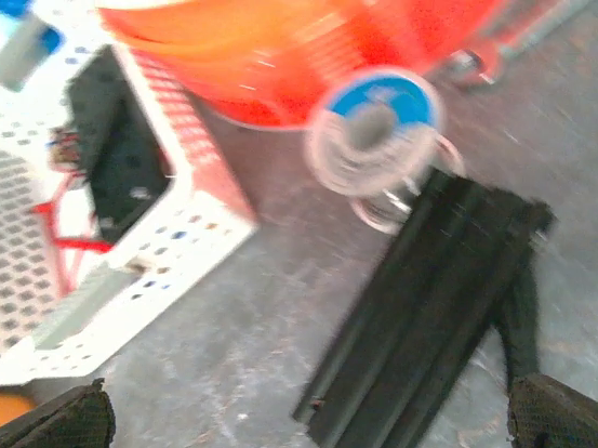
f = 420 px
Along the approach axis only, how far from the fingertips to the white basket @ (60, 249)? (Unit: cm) 27.3 cm.
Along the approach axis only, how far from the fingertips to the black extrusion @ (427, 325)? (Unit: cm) 8.7 cm.
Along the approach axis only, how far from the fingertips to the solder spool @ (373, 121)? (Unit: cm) 13.1 cm.
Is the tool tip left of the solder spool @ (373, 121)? Yes.
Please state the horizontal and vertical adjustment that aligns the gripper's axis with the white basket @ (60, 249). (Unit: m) Left by 0.223 m and down by 0.094 m.
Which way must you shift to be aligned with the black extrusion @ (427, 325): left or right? Right.
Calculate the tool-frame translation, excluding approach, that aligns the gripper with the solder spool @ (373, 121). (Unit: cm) Right by 3.3 cm and up by 4.1 cm.
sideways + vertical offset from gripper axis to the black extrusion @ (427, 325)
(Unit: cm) Right by 5.8 cm and down by 4.1 cm.
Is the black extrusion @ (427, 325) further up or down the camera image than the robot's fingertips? Up.
